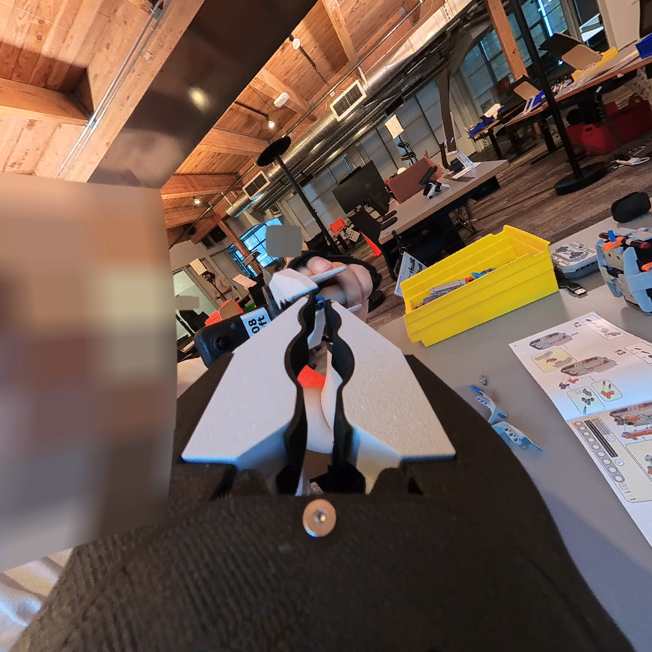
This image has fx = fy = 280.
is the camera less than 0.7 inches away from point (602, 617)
No.
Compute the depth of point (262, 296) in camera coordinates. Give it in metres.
2.660 metres.
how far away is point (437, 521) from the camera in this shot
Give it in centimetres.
5.0 centimetres.
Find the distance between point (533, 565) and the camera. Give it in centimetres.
4.7 centimetres.
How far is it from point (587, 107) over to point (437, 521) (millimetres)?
4331 millimetres.
